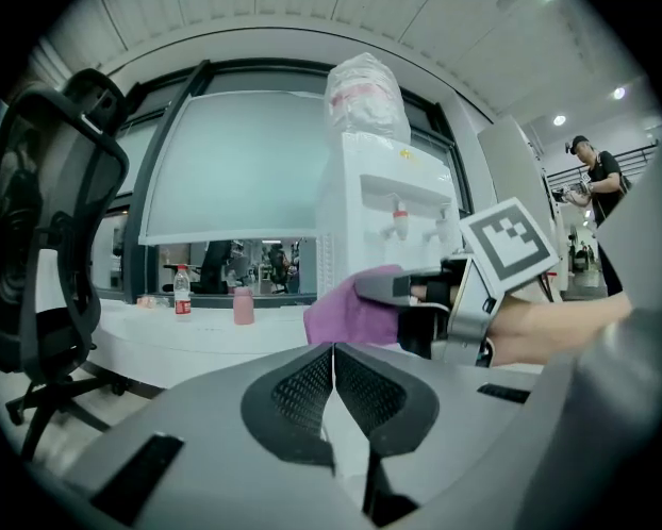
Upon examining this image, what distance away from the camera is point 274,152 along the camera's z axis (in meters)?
0.865

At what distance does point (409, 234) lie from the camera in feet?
1.011

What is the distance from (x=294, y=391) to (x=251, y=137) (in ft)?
4.186

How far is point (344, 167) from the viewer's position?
24.3cm

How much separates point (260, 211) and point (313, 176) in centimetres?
39.3

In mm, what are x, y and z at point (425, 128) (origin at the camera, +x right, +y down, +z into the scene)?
(872, -1264, 1089)

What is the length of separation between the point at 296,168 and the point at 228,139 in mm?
519

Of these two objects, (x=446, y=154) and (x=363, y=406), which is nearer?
(x=363, y=406)

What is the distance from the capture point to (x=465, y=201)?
119.3cm

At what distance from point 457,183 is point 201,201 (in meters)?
2.080

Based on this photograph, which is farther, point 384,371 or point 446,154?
point 446,154

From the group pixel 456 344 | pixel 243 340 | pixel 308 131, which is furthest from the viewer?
pixel 308 131

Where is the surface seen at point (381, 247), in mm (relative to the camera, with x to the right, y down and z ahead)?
(93, -32, 288)

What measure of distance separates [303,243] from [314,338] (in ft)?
2.755

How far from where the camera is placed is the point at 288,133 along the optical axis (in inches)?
34.92

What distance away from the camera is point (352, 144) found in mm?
246

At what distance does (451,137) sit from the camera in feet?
3.927

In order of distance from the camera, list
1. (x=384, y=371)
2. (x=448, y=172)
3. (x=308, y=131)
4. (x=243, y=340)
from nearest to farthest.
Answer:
(x=384, y=371), (x=448, y=172), (x=243, y=340), (x=308, y=131)

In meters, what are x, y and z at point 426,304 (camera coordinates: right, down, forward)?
(0.082, 0.034, 0.125)

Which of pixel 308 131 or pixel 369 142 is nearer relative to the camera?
pixel 369 142

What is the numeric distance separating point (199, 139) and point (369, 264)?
1342mm

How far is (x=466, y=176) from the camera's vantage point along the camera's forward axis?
46.00 inches

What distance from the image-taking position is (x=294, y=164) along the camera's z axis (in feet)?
2.942
